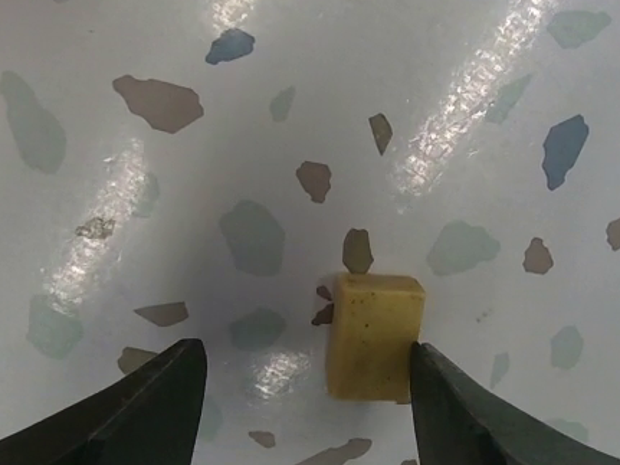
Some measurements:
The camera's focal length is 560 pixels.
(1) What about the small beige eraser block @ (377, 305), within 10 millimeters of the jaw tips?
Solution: No
